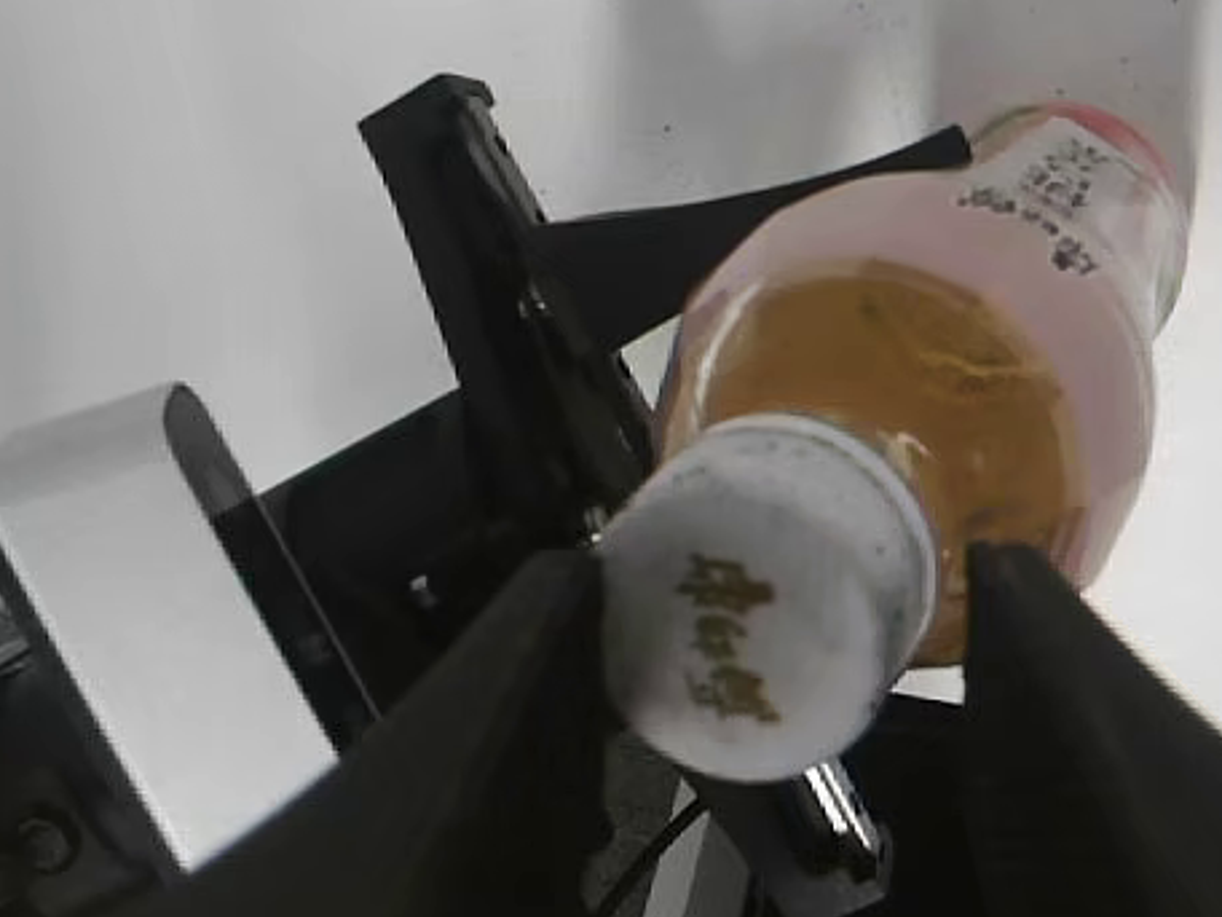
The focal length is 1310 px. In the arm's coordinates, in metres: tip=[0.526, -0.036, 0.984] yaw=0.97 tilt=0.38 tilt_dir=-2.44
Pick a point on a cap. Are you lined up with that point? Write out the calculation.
Cap: pixel (767, 631)
Spot straight below the gripper: (784, 648)
Gap right in the image ≈ 0.003 m
Gap up in the image ≈ 0.009 m
Image right, in the arm's axes = (cos(yaw), sin(yaw)) = (cos(0.97), sin(0.97)) = (0.565, 0.825)
Image up, in the arm's axes = (-sin(yaw), cos(yaw)) = (-0.825, 0.565)
Move = gap right · image right + gap up · image up = 0.003 · (0.565, 0.825) + 0.009 · (-0.825, 0.565) = (-0.006, 0.008) m
Goal = tip + move = (0.526, -0.036) + (-0.006, 0.008) = (0.520, -0.028) m
Distance to move = √((-0.006)² + 0.008²) = 0.010 m
Lined up (within 0.02 m)? 0.010 < 0.02, so yes
